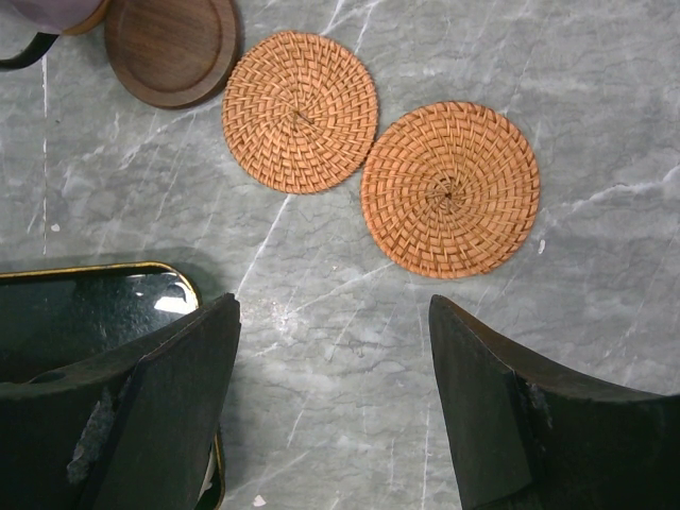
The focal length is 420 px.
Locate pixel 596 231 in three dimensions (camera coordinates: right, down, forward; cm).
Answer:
(15.0, -1.3, 25.0)

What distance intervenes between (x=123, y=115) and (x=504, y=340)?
281mm

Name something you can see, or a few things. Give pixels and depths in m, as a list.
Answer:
- dark wooden coaster [171,48]: 0.262 m

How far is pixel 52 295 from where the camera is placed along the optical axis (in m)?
0.296

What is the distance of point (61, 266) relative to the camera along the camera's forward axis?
296 mm

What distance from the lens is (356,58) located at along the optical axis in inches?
9.87

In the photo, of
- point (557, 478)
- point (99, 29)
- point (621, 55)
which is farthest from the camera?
point (99, 29)

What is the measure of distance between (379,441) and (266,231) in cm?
16.2

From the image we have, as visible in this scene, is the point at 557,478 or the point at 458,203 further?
the point at 458,203

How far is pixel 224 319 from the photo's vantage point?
0.130m

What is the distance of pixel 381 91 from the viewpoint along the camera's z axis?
0.255 metres

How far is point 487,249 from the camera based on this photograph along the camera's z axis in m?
0.254

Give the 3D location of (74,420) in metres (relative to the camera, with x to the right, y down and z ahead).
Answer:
(-0.040, 0.025, 0.061)

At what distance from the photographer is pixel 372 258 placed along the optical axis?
26.8cm

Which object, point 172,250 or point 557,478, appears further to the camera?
point 172,250

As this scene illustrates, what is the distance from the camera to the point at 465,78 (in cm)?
24.9

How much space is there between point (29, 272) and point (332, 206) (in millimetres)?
209

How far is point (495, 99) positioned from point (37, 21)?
27.0 cm
